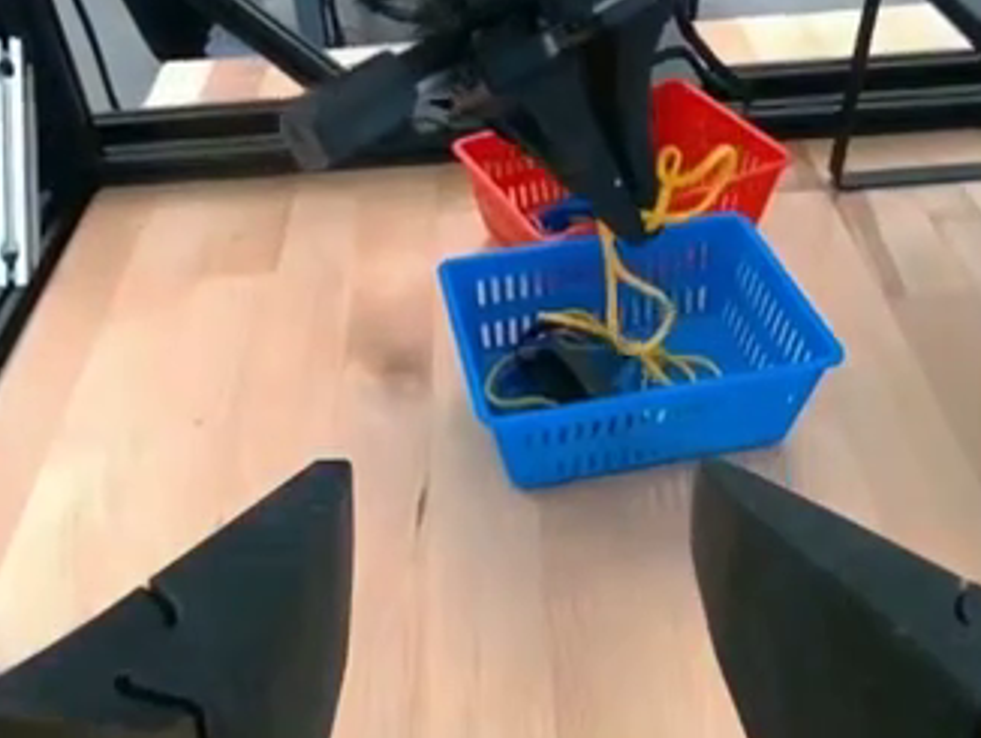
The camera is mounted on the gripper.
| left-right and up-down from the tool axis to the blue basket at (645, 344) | 8.2 centimetres to the right, 10.7 centimetres down |
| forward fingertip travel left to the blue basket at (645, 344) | 33.4 centimetres |
